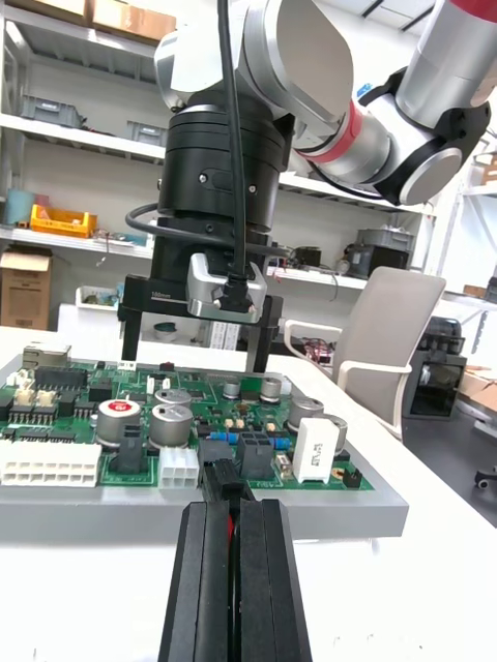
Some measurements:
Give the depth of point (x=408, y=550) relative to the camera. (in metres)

0.361 m.

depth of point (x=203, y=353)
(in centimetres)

87.3 cm.

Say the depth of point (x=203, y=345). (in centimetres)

290.8 cm.

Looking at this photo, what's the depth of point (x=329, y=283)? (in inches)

109.0 in.

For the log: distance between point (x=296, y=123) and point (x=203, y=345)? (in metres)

2.617 m.

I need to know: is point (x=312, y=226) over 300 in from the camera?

Nope.

